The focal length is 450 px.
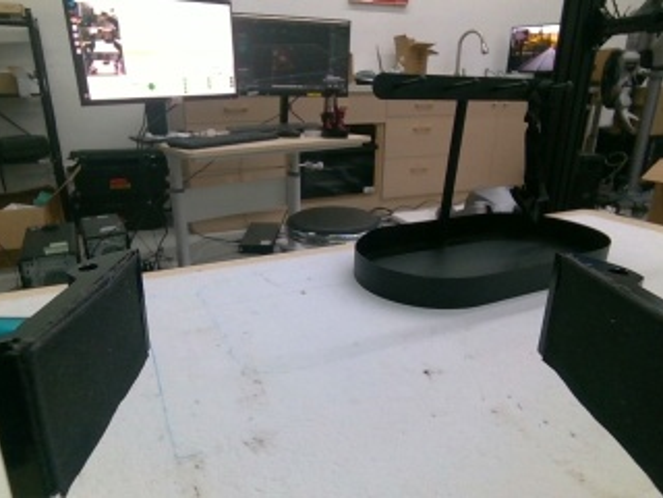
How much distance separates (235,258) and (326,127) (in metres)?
0.86

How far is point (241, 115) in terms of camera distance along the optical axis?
254.8 centimetres

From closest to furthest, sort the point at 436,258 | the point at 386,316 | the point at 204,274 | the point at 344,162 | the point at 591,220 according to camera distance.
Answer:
the point at 386,316 < the point at 204,274 < the point at 436,258 < the point at 591,220 < the point at 344,162

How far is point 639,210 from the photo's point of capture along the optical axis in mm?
3364

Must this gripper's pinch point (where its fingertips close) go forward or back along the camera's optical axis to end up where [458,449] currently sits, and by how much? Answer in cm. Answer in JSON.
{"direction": "forward", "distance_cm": 13.2}

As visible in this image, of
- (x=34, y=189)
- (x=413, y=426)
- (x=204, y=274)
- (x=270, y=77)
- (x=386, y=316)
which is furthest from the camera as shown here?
(x=34, y=189)

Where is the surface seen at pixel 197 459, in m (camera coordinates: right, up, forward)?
(-0.071, -0.111, 0.232)

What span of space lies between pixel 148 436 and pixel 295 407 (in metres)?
0.09

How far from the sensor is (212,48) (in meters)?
1.71

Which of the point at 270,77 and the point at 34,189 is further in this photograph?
the point at 34,189

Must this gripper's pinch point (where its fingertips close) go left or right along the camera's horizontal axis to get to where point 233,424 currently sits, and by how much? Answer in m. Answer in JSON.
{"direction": "left", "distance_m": 0.058}

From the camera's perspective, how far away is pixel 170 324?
1.202ft

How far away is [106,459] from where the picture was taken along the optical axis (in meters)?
0.23

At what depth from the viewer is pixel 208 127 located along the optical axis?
2493 millimetres

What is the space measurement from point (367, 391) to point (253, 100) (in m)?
2.50

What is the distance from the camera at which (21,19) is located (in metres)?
2.26

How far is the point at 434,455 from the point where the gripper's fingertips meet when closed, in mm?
171

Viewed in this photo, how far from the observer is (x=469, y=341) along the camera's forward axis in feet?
1.16

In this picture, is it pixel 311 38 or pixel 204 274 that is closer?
pixel 204 274

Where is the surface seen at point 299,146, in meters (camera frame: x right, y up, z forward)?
(-0.118, 0.370, 1.621)

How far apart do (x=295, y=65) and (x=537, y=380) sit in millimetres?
1880

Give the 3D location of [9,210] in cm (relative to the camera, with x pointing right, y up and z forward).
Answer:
(-155.8, 18.6, 205.4)

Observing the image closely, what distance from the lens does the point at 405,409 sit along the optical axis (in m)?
0.28

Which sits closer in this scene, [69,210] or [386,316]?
[386,316]

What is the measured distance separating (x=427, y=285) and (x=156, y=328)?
232mm

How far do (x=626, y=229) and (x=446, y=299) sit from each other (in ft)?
1.30

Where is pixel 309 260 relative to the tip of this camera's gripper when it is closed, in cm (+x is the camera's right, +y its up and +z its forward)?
(-2.6, -0.5, 39.5)
